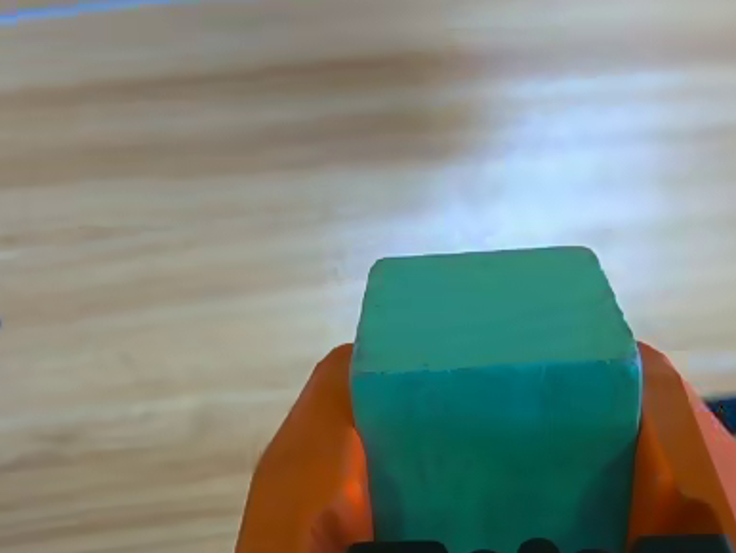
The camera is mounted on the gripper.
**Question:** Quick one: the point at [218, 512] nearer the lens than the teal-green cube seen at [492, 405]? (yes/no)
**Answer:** no

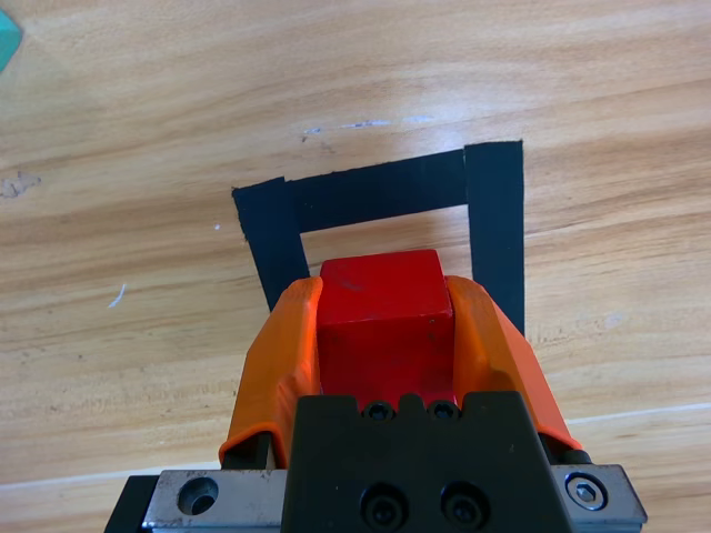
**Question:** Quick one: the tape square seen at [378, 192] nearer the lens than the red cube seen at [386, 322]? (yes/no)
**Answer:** no

